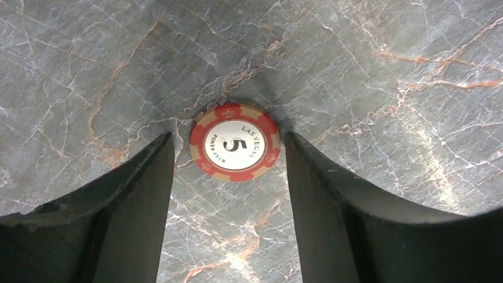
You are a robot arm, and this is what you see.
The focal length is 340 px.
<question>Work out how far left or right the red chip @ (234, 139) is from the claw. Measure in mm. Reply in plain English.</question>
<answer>Just about 2 mm right.</answer>
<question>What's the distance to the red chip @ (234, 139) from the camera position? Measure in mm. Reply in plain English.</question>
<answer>146 mm, roughly.</answer>
